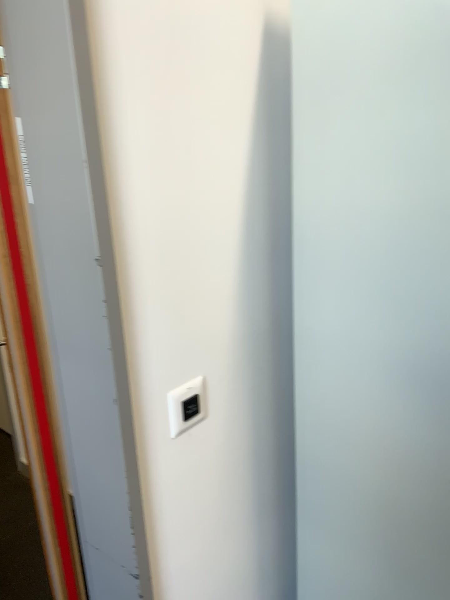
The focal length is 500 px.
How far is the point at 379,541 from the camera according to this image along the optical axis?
104cm

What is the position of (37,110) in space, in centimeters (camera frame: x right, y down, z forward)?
(-27, -26, 72)

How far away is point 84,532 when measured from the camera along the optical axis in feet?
3.21

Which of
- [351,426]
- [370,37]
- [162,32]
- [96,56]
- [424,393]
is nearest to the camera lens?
[96,56]

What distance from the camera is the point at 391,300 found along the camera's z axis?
0.90 meters

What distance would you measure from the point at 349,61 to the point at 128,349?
2.02 ft

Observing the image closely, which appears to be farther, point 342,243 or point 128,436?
point 342,243

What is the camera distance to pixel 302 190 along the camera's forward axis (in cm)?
98

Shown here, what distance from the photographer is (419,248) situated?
85 centimetres

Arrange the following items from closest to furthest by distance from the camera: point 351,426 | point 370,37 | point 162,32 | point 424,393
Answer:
point 162,32
point 370,37
point 424,393
point 351,426

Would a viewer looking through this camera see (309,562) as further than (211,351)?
Yes

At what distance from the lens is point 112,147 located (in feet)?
2.40

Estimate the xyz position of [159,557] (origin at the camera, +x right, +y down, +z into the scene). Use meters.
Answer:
(-0.12, 0.50, 0.94)

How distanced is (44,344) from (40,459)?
0.29 metres

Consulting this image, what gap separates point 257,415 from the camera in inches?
44.3

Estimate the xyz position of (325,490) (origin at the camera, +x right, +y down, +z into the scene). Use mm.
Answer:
(228, 440, 1119)

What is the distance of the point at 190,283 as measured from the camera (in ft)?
2.94

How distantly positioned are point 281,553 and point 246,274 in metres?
0.78

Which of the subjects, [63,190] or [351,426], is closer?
[63,190]

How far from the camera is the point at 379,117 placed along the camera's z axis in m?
0.84

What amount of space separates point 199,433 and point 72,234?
1.53 ft

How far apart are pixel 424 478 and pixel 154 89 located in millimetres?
836

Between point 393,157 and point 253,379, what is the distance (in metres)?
0.53
